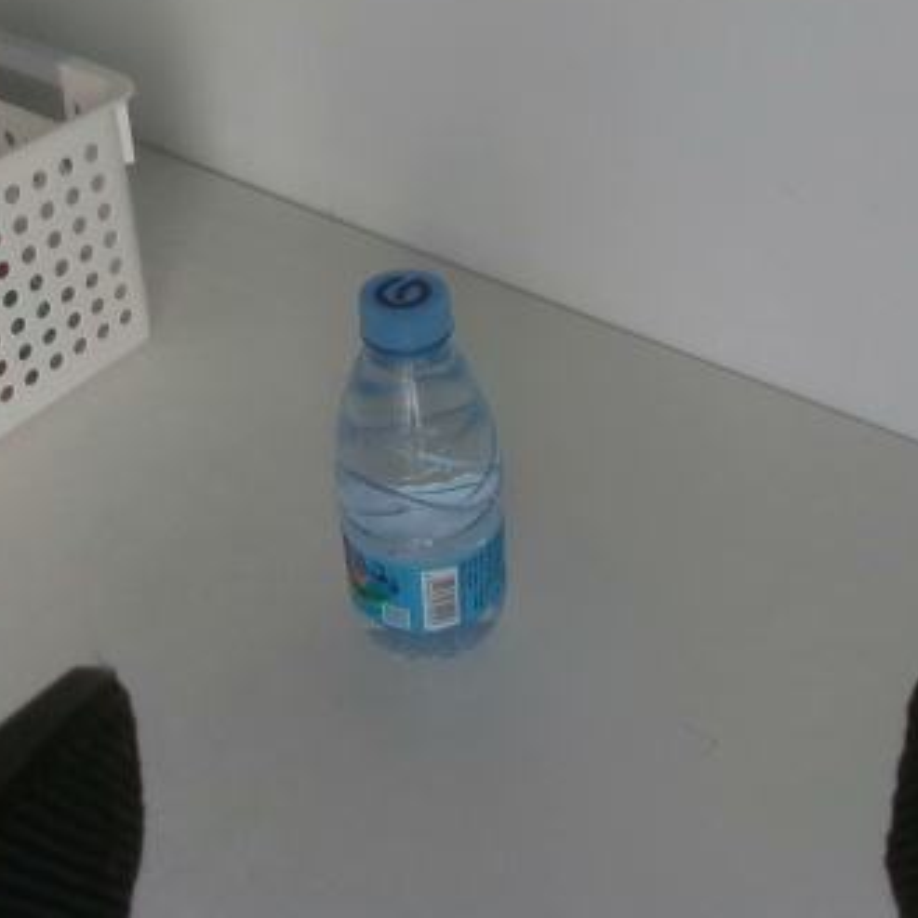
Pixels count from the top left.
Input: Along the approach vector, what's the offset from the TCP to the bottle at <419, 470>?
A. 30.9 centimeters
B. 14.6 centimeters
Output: A
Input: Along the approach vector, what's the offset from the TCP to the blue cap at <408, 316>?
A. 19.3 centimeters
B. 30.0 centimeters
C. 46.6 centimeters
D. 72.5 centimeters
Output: B
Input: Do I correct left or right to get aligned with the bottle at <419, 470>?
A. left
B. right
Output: A
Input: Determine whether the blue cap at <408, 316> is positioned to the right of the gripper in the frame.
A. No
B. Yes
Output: A
